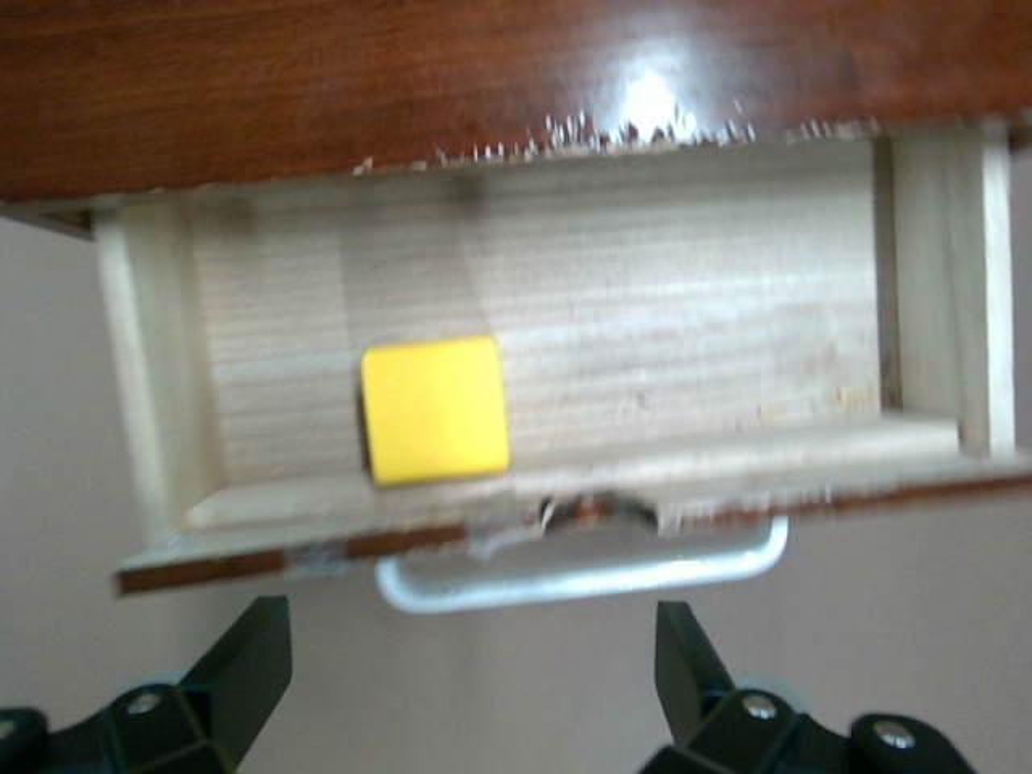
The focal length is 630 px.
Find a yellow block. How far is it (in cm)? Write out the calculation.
Pixel: (431, 395)
Opposite edges: (365, 418), (504, 404)
Span in the image = sqrt((504 - 365)**2 + (418 - 404)**2) = 140 px
Physical span ~ 5.0 cm
Distance from the camera = focal length * physical span / span in the image = 630 * 5.0 / 140 = 22.5 cm
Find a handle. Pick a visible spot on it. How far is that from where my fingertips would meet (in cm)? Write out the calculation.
Where the fingertips would meet: at (479, 616), depth ~ 16.4 cm
Handle: at (682, 565), depth ~ 25.2 cm
Forward = object depth - fingertip depth = 25.2 - 16.4 = 8.8 cm
Right of the fingertips ~ 7.7 cm
Down from the fingertips ~ 1.1 cm
Straight-line distance = sqrt(forward**2 + right**2 + down**2) = sqrt(8.8**2 + 7.7**2 + 1.1**2) = 11.7 cm
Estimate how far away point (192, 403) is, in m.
0.245
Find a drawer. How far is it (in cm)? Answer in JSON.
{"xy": [744, 331], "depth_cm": 27.1}
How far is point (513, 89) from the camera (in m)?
0.179
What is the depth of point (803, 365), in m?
0.273
